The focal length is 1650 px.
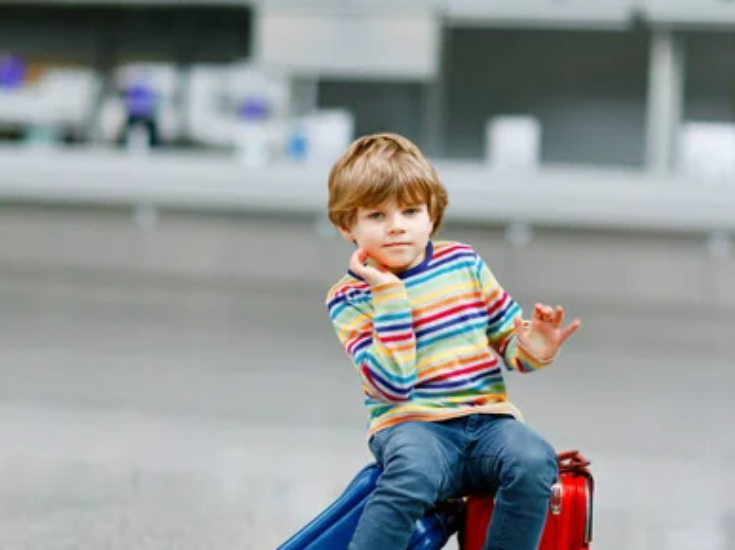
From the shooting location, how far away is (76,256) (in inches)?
545

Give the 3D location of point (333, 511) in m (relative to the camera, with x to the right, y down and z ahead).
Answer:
(-0.07, 0.46, 3.23)

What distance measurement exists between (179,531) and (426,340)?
153 cm

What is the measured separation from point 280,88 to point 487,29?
212 centimetres

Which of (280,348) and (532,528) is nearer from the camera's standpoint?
(532,528)

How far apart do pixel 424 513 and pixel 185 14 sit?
11794 millimetres

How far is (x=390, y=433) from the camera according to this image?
3.22 metres

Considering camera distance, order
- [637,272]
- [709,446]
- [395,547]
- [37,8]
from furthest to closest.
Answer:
[37,8]
[637,272]
[709,446]
[395,547]

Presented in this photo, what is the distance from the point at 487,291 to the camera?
3327 millimetres

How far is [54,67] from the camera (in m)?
14.6

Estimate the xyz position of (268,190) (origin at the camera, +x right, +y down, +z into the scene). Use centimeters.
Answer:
(-78, -67, 1312)

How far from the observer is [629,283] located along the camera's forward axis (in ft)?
41.2

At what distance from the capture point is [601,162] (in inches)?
559

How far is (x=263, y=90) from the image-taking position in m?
14.0

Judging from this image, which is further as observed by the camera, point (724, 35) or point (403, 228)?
point (724, 35)

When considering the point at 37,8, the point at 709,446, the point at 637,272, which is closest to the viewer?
the point at 709,446

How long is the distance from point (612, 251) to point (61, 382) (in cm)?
569

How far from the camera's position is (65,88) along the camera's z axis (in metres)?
14.4

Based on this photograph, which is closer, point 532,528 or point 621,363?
point 532,528

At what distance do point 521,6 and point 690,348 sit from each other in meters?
3.06

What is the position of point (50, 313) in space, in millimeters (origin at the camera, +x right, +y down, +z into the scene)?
(-2352, 289, 12227)

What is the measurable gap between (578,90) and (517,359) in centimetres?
1133

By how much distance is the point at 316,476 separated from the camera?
553 cm
